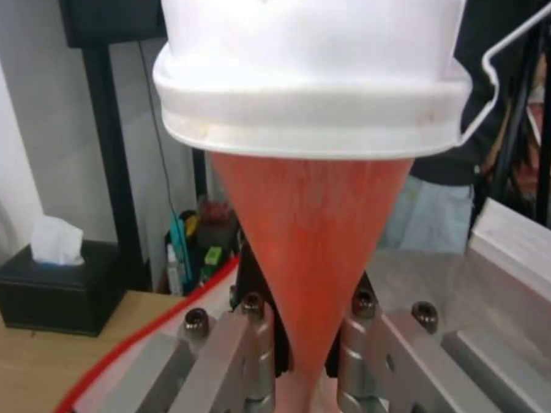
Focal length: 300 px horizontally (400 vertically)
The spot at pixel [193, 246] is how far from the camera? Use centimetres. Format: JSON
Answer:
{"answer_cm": 112.1}
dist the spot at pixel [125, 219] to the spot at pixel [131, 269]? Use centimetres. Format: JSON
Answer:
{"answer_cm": 9.7}
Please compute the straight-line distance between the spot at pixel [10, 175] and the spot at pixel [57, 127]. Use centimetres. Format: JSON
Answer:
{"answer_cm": 12.4}
